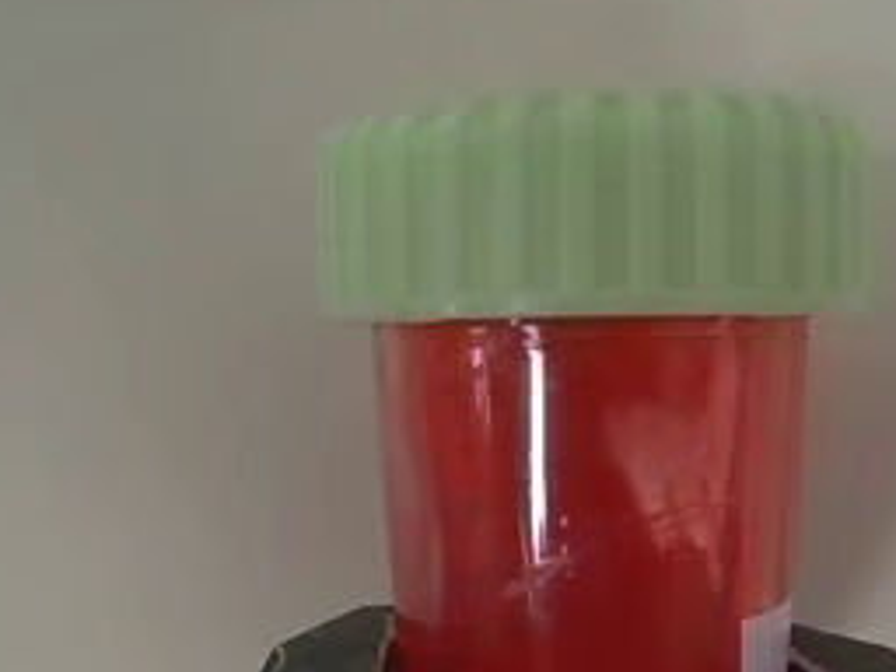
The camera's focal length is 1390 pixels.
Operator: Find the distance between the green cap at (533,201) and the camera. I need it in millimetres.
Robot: 74 millimetres
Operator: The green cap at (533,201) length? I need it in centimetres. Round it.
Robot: 3 centimetres
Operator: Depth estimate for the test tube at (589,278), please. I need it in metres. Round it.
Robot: 0.07 metres
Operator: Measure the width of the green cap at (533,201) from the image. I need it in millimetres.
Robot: 12 millimetres
